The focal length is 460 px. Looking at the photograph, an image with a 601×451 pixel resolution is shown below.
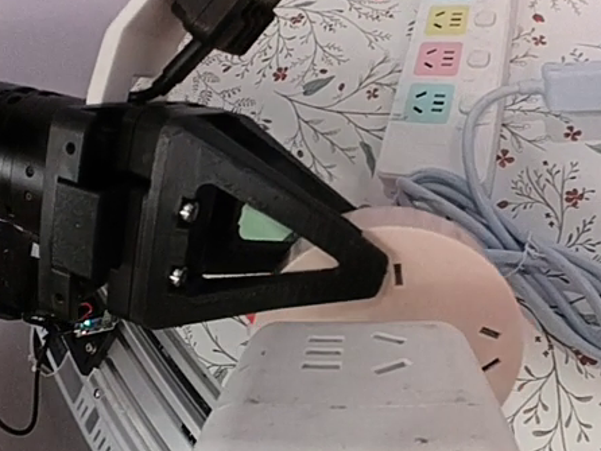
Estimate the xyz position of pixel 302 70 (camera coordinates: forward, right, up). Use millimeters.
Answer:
(428, 0, 149)

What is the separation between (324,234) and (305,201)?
12mm

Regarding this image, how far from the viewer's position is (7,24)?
1.503 ft

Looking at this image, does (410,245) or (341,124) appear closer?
(410,245)

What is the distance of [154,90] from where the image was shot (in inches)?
6.12

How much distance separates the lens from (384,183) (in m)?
0.316

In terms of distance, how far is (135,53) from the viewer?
14.2 centimetres

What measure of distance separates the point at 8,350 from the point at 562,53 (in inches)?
28.42

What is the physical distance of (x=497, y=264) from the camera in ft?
0.784

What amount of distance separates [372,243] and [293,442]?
0.088m

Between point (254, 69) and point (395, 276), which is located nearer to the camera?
point (395, 276)

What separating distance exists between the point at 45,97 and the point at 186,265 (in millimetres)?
93

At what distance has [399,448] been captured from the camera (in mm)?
61

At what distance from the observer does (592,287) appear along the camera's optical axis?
20.4cm

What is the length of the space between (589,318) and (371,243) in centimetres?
18.6

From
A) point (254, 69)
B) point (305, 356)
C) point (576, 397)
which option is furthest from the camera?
point (254, 69)

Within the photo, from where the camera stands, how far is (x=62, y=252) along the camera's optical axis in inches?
4.80

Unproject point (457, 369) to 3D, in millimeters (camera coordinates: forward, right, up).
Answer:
(83, 30, -28)

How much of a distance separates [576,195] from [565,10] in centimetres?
17.6

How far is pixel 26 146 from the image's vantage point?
14.4 centimetres

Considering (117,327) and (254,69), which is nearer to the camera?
(117,327)

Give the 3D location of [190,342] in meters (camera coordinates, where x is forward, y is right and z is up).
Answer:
(0.381, -0.096, -0.100)

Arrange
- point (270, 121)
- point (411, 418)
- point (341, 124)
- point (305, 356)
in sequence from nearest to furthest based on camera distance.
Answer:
point (411, 418), point (305, 356), point (341, 124), point (270, 121)
